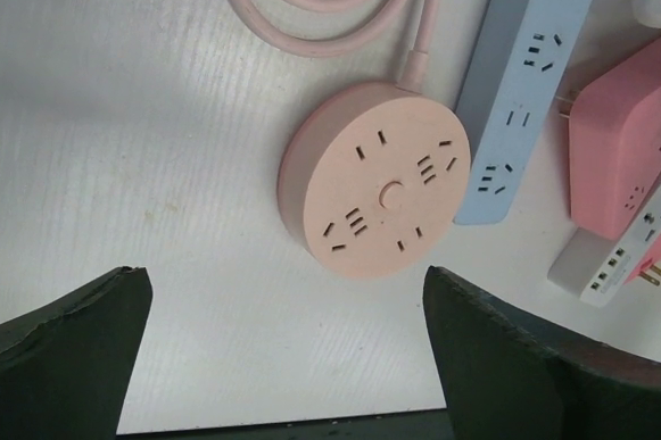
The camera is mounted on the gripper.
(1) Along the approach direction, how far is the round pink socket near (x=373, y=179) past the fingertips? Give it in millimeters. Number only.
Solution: 89
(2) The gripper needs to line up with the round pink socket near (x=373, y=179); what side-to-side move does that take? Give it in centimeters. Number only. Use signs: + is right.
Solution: 4.5
